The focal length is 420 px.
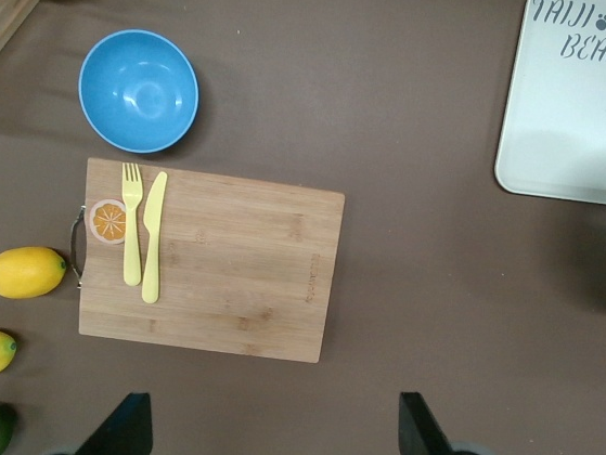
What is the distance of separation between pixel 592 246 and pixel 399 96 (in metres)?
0.342

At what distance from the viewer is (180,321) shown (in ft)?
1.840

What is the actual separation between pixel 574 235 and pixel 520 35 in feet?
0.908

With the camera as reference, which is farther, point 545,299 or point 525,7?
point 545,299

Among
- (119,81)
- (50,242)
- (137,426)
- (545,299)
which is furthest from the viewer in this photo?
(545,299)

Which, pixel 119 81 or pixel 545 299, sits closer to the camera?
pixel 119 81

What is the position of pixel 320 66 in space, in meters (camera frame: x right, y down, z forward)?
(0.022, -0.202, 0.535)

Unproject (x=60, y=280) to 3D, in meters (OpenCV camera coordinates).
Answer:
(-0.313, 0.068, 0.535)

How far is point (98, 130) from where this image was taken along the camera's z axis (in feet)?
1.590

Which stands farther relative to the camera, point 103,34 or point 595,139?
point 595,139

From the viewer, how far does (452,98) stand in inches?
21.52

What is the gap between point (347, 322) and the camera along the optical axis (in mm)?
582

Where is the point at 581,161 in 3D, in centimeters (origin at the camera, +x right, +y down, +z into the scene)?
(37.3, -8.8, 56.1)

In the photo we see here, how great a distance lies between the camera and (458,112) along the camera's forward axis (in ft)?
1.802

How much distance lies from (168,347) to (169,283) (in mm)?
96

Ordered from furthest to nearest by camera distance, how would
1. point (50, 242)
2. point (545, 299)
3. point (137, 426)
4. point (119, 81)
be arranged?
1. point (545, 299)
2. point (50, 242)
3. point (119, 81)
4. point (137, 426)

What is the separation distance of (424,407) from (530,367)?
0.573 meters

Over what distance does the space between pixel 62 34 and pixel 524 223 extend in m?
0.643

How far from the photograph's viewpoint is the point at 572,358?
0.601m

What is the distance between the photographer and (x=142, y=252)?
544mm

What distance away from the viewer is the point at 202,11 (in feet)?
1.712

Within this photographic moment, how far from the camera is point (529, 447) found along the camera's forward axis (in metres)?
0.620

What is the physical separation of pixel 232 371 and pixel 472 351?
344mm
